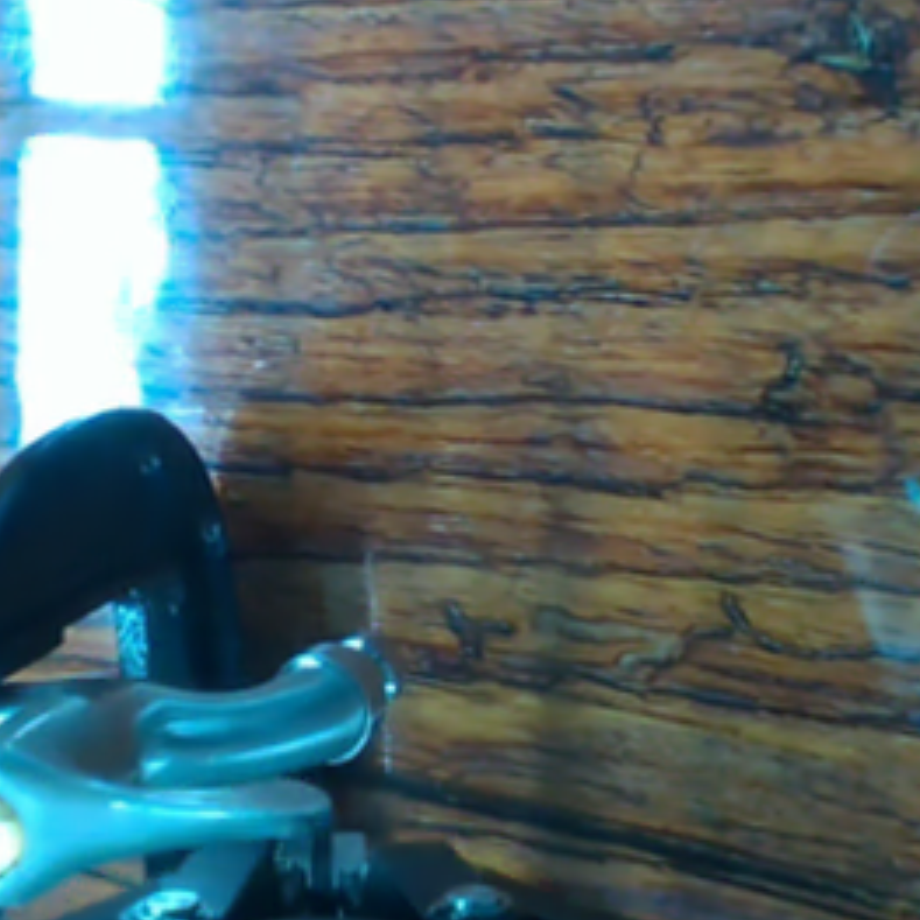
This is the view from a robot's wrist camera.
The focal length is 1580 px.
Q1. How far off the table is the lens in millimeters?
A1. around 380 millimetres

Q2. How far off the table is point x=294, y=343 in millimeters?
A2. around 0 millimetres

